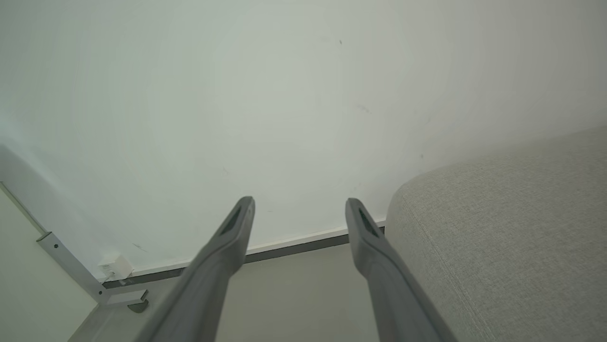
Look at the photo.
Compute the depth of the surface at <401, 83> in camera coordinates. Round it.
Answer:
22 in.
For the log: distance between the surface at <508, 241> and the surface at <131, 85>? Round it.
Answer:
33 in.
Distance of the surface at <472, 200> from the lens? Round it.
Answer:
12 in.
